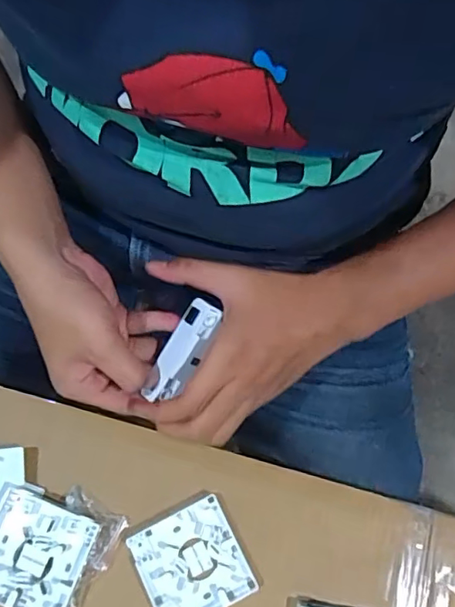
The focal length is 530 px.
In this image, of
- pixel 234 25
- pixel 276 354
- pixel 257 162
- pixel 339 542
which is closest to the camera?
pixel 234 25

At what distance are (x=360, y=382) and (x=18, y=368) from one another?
12.93 inches

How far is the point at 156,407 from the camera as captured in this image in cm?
37.1

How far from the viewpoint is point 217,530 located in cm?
45.4

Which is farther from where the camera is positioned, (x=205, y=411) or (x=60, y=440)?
(x=60, y=440)

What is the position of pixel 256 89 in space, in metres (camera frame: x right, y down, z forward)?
(0.014, -0.106, 0.268)

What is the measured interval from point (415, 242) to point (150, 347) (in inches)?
8.42

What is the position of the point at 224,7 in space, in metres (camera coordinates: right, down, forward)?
(-0.002, -0.133, 0.244)

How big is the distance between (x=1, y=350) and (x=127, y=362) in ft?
0.690

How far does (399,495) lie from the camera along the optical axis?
514 millimetres

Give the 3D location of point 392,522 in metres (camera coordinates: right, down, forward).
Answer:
(0.148, 0.198, 0.472)

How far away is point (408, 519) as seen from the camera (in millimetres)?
472

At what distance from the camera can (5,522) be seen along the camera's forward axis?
43.7 cm

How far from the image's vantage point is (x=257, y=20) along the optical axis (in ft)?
0.806

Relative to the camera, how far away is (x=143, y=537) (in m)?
0.446

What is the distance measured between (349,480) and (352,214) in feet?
0.821

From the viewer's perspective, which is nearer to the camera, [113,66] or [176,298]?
[113,66]

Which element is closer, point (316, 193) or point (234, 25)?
point (234, 25)

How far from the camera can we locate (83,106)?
1.086ft

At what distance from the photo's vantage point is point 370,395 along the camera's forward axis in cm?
48.9

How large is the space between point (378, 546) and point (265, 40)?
0.418 metres

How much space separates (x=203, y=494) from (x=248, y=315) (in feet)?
0.611

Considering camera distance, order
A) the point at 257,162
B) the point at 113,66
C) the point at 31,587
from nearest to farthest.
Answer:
1. the point at 113,66
2. the point at 257,162
3. the point at 31,587
